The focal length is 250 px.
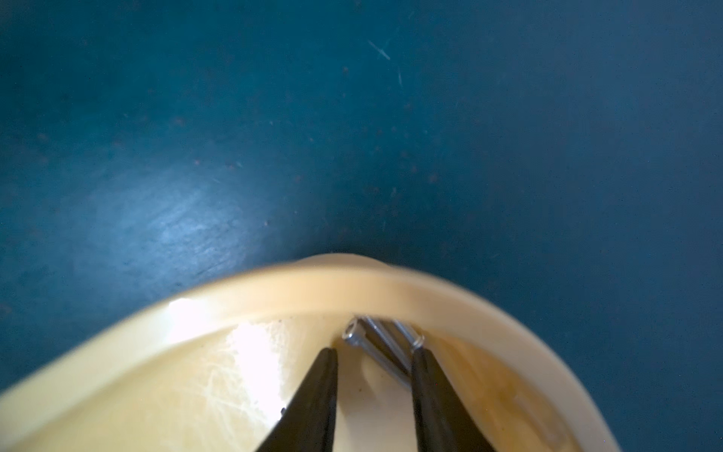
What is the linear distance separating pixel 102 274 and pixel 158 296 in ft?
0.067

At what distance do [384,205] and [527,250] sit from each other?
6.6 cm

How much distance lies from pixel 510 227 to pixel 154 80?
0.149 m

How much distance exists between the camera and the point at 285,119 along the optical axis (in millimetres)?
97

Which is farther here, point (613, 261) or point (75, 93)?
point (613, 261)

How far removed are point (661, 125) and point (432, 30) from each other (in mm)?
114

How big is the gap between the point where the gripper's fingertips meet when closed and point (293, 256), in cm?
4.8

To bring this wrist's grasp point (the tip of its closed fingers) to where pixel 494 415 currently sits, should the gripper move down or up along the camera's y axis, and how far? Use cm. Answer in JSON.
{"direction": "down", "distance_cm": 2.4}

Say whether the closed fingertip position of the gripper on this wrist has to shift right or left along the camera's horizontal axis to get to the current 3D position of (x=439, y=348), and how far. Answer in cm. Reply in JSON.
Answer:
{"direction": "right", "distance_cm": 2.9}

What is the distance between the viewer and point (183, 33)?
3.59 inches

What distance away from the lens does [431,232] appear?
106 mm

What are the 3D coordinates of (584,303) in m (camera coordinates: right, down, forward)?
(0.101, 0.034, 0.116)

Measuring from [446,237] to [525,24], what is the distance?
90mm

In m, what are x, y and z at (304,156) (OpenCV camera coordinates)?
(-0.023, -0.024, 0.099)

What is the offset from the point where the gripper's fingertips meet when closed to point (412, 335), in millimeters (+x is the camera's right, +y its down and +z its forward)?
(19, -11, 2)

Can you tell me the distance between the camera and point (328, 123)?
99 millimetres

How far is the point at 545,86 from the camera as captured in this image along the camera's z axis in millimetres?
108

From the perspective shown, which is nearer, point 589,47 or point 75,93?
point 75,93

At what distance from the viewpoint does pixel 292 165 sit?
0.322 ft

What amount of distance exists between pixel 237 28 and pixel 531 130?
0.405 ft

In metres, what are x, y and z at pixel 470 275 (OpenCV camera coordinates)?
(0.046, 0.021, 0.109)

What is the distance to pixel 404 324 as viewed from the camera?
0.097 meters

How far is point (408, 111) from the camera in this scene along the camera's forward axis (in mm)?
102

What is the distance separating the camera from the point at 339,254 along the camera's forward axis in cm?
10.1
